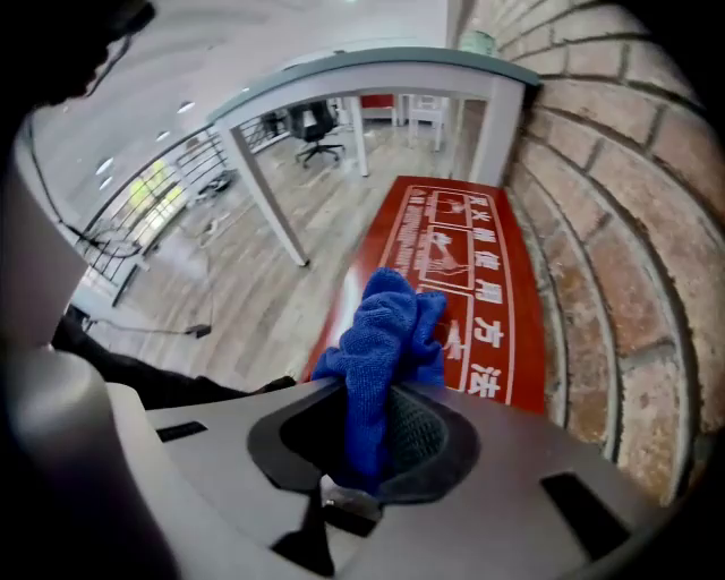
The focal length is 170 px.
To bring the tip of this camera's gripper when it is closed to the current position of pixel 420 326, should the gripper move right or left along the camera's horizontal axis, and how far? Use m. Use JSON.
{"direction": "right", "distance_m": 0.046}

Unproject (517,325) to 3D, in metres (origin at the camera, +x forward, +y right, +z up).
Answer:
(0.126, 0.137, -0.032)

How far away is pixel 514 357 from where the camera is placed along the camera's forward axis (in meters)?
0.114

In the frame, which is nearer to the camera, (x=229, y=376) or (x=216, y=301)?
(x=229, y=376)

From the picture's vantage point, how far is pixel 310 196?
4.443ft

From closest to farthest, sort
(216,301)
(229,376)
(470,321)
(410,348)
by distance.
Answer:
(410,348) < (470,321) < (229,376) < (216,301)

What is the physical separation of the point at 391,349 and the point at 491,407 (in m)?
0.061

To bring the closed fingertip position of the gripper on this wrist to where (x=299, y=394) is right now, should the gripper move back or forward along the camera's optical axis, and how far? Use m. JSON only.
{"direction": "back", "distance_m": 0.033}

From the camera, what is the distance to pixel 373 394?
0.089m

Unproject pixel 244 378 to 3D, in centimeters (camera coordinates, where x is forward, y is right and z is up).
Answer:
(64.5, -56.9, -41.0)

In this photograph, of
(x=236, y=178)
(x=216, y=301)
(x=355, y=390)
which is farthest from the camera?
(x=236, y=178)

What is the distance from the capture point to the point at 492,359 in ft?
0.386

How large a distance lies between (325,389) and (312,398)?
0.039 feet

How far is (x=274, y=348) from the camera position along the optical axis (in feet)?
2.332

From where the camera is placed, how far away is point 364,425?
3.35 inches

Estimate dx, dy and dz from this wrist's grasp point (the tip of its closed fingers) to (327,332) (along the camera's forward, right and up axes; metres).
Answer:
(0.046, -0.029, 0.015)

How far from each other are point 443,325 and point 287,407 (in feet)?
0.422

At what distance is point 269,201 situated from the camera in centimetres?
57.7

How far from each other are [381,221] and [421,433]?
8.75 inches

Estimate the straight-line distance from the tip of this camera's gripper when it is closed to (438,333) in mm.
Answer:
76

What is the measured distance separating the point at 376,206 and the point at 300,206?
0.630 m

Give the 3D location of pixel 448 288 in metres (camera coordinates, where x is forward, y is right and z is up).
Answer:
(0.156, 0.078, 0.002)

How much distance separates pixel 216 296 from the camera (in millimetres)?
906

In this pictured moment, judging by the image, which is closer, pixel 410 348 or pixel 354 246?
pixel 410 348

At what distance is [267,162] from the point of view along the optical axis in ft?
7.169

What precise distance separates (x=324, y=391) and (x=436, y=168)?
7.008 ft

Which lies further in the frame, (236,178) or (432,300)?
(236,178)
